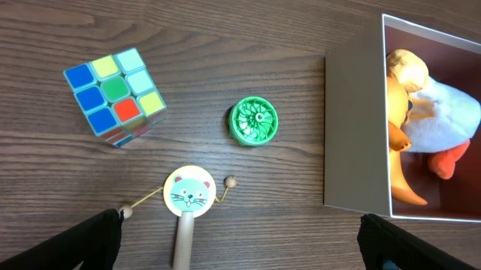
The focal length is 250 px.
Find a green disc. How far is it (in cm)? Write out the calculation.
Position in the image: (252, 117)
Edge pixels: (228, 121), (277, 121)
Apparent span = 277 - 228 = 49 px
True span ~ 5.3 cm
Depth = focal length * true span / apparent span = 250 * 5.3 / 49 = 27.0 cm
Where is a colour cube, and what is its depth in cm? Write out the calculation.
Position in the image: (117, 96)
Edge pixels: (84, 113), (150, 78)
Apparent span = sqrt((150 - 84)**2 + (113 - 78)**2) = 75 px
True span ~ 5.5 cm
Depth = focal length * true span / apparent span = 250 * 5.5 / 75 = 18.3 cm
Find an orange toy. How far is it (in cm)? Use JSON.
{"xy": [403, 193], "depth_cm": 25.0}
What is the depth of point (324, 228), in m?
0.282
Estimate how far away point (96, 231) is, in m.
0.080
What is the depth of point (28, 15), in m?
0.230
